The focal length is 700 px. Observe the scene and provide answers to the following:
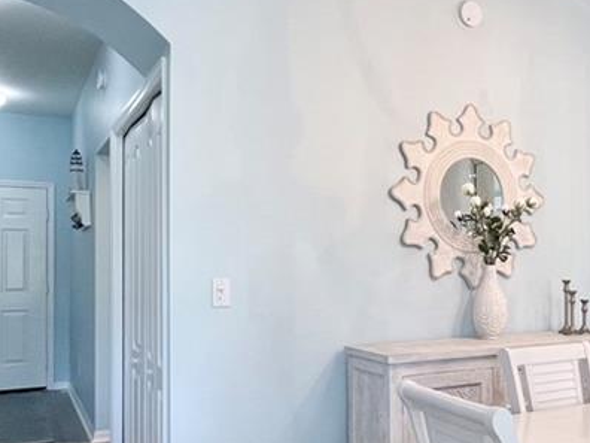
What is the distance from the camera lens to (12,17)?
5.06 meters

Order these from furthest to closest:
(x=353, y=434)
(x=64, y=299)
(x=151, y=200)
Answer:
(x=64, y=299) > (x=151, y=200) > (x=353, y=434)

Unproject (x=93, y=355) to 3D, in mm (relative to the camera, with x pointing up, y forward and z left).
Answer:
(-1035, 5472, 1472)

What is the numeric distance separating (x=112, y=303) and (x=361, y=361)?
7.20 feet

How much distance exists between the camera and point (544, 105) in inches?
145

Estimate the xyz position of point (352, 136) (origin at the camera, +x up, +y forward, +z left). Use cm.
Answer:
(36, 320, -27)

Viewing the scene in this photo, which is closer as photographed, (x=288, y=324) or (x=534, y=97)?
(x=288, y=324)

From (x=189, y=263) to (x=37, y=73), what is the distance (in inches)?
157

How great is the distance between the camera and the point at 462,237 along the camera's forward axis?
10.9 feet

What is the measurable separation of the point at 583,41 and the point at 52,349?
20.0 ft

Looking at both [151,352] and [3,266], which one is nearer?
[151,352]

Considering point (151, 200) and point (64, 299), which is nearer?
point (151, 200)

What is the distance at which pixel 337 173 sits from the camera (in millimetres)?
3153

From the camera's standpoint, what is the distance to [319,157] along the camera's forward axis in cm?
313

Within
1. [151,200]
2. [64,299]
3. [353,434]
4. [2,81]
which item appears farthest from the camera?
[64,299]

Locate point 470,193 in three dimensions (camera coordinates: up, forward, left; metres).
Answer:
(0.13, 3.36, -0.85)

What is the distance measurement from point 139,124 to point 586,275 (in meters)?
2.51

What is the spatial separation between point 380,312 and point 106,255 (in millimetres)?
2394

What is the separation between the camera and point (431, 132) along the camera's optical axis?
3342 mm

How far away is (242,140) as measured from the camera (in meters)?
3.01

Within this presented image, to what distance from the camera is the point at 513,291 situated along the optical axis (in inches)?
136

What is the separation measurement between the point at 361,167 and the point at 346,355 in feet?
2.75

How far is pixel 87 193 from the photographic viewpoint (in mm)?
5976
